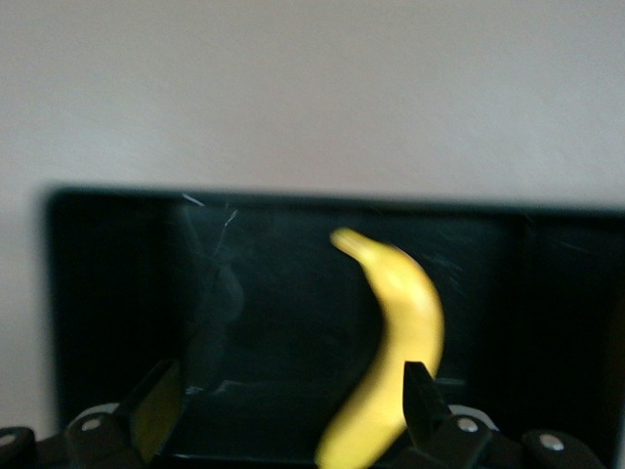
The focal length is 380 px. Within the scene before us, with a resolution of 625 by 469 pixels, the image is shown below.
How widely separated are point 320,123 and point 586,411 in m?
0.292

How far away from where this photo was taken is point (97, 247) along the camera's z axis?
237mm

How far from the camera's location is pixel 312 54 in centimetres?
27.3

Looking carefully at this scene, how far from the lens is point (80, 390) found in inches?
8.98

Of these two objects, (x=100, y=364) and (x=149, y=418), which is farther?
(x=100, y=364)

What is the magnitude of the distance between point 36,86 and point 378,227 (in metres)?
0.276

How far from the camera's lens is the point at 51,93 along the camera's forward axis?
0.280 meters

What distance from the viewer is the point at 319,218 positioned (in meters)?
0.288

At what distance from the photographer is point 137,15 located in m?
0.271

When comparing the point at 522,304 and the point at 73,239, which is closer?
the point at 73,239

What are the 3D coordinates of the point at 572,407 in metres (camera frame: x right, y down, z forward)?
(0.195, 0.128, 0.285)

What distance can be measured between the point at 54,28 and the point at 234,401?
0.314 meters

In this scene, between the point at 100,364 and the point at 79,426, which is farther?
the point at 100,364

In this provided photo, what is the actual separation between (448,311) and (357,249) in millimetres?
91

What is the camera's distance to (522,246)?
11.27 inches

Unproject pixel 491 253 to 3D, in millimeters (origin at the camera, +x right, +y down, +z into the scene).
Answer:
(135, 11, 288)

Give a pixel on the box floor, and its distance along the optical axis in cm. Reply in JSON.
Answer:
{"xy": [99, 293], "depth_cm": 24.1}

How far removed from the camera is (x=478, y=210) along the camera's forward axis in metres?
0.284

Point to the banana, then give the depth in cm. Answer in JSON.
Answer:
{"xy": [399, 333], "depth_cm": 26.0}
